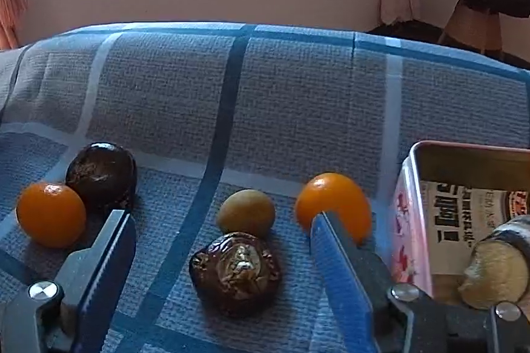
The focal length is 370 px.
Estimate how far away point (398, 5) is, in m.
2.033
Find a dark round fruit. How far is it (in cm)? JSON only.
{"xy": [102, 175], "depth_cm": 20.4}
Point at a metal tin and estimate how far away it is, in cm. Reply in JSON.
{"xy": [520, 156], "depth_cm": 15.8}
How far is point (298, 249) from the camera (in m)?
0.181
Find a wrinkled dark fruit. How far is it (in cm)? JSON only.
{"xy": [237, 278], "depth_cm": 14.7}
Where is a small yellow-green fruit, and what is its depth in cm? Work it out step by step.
Position in the image: (246, 212)
Edge pixels: (219, 208), (275, 216)
Apparent span = √((275 − 219)² + (216 − 208)²) = 57 px
Actual span ≈ 2.8 cm
Distance from the camera = focal length × actual span / apparent span = 370 × 2.8 / 57 = 18.2 cm
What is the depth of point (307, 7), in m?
1.669
